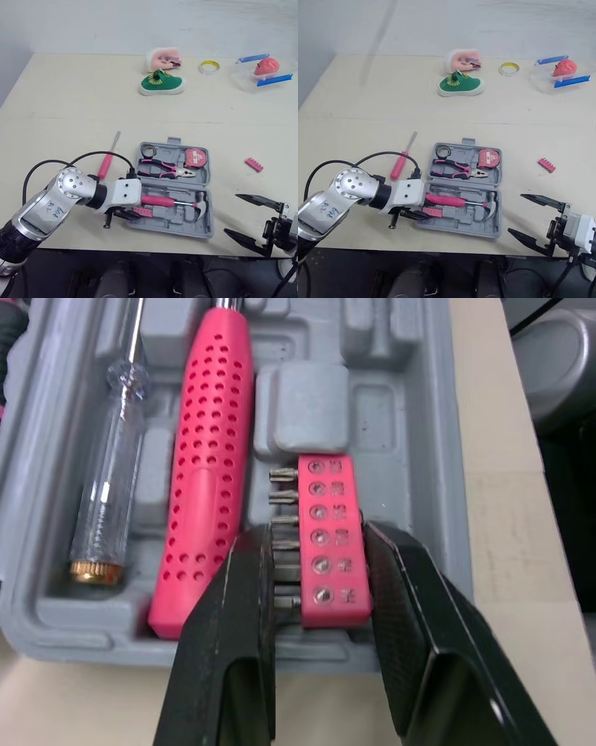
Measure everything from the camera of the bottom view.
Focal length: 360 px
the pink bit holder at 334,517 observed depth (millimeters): 97
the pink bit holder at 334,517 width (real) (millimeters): 16
